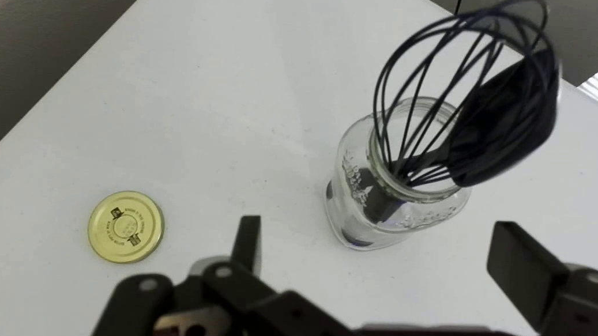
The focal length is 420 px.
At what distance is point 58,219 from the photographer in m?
0.39

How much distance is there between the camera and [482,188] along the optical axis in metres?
0.42

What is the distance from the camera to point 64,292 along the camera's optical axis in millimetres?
366

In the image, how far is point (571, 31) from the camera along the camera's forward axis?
0.84 meters

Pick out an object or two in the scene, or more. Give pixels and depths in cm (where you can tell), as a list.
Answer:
- whisk (465, 79)
- gold lid (126, 227): 37.4 cm
- glass jar (347, 206)
- spatula (499, 125): 21.6 cm

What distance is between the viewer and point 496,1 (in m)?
0.90

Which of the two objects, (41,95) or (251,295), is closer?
(251,295)

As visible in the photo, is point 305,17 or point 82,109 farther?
point 305,17

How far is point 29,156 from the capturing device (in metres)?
0.41

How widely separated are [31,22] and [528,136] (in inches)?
26.67

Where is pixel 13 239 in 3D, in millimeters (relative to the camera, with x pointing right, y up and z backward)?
(-257, -65, -380)

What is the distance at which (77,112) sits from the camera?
1.381ft

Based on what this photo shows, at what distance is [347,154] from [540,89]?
0.12m

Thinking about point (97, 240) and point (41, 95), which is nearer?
point (97, 240)

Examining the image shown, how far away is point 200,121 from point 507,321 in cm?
34.4

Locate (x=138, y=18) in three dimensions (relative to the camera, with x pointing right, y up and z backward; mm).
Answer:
(-170, 158, -455)

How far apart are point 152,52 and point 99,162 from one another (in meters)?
0.13

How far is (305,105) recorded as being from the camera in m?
0.43
